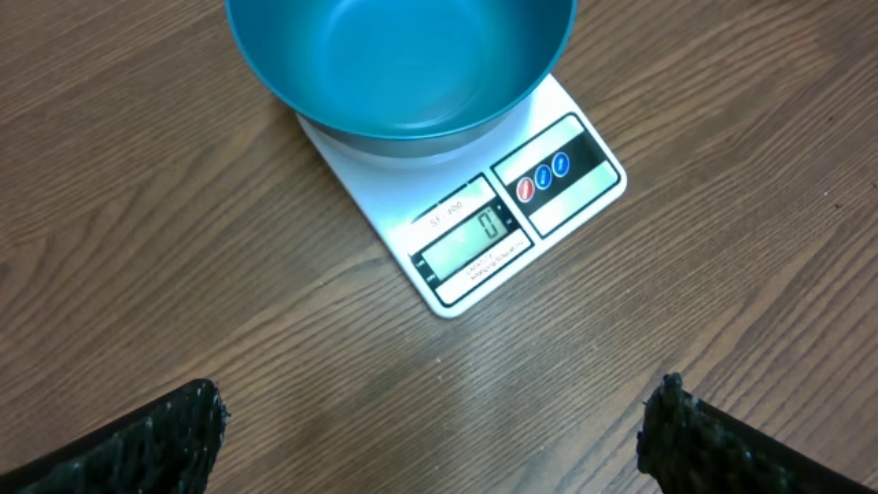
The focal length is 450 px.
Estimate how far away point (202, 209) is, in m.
0.289
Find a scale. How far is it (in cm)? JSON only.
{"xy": [471, 207], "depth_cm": 27.3}
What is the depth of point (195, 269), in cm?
28.1
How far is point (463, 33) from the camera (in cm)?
27.6
